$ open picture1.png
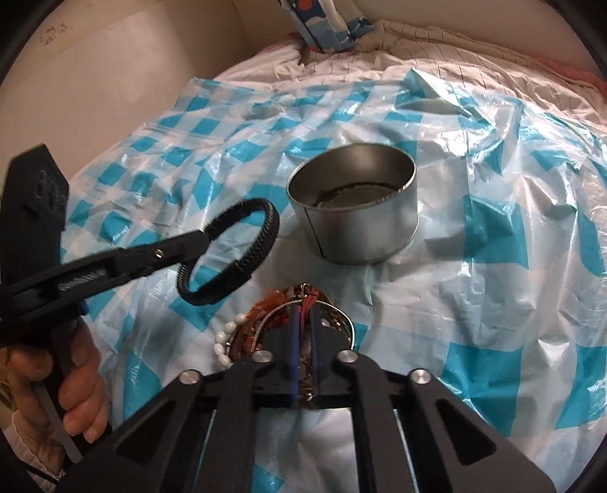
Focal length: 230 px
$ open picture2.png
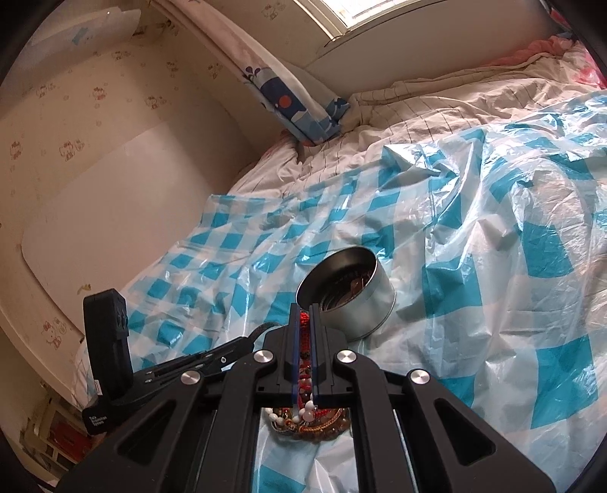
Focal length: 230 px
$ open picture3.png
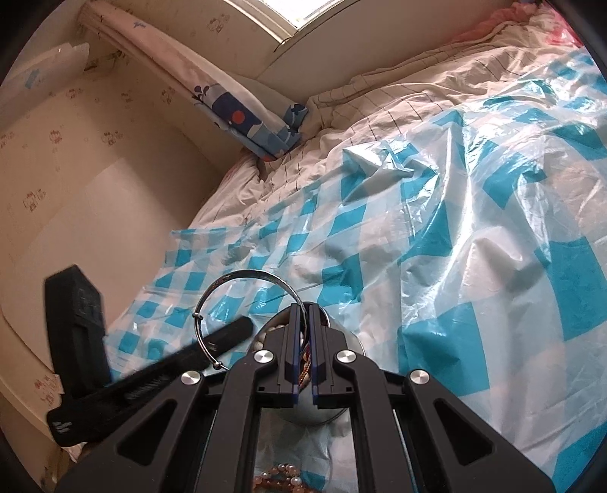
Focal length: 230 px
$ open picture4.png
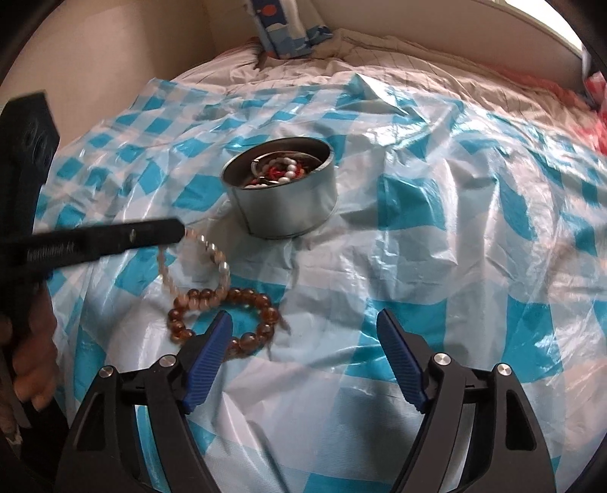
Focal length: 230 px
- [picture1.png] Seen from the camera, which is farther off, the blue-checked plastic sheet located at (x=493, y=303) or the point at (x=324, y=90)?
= point at (x=324, y=90)
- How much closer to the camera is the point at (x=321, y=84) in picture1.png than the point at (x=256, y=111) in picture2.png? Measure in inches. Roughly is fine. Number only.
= 26
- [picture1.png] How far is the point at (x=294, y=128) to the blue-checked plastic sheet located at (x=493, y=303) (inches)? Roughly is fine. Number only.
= 14
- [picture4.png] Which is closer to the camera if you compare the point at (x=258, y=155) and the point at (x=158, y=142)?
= point at (x=258, y=155)
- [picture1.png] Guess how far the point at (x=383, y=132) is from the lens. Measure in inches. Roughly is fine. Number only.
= 10
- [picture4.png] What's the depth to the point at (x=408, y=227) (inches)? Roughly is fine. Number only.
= 6
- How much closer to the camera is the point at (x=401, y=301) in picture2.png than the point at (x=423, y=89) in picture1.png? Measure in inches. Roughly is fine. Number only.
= 4
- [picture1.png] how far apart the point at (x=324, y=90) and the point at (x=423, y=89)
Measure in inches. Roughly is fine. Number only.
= 9
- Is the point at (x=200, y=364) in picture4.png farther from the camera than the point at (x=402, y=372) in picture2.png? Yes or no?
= no
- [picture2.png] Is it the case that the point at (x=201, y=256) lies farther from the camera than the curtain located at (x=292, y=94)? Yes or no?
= no
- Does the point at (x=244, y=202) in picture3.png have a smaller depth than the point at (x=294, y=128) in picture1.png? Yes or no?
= no
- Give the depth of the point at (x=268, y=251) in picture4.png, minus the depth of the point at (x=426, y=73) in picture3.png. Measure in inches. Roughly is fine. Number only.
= -11
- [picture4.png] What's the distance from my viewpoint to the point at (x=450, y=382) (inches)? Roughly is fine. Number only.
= 2
